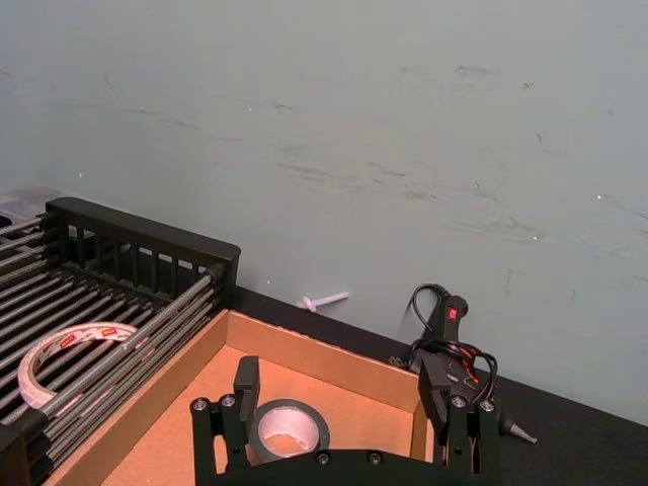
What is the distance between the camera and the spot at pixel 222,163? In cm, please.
45.9 cm
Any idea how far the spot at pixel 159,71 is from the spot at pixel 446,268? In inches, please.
15.1 in
